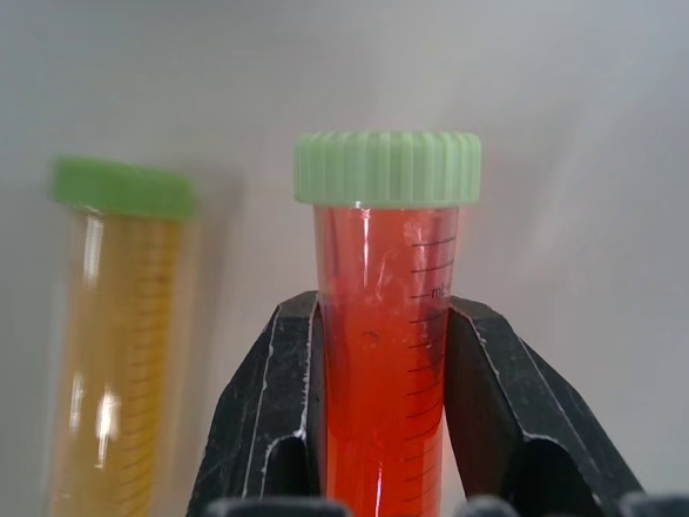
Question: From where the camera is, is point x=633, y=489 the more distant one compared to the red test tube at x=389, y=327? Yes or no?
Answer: No

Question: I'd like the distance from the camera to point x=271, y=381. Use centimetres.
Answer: The depth is 6.6 centimetres.

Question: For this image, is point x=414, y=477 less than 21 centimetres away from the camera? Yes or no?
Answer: Yes

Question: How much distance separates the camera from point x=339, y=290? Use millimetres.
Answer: 83 millimetres, roughly.

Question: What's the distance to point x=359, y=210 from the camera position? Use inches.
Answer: I'd say 3.1 inches.

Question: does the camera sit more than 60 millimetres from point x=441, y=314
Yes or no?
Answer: Yes

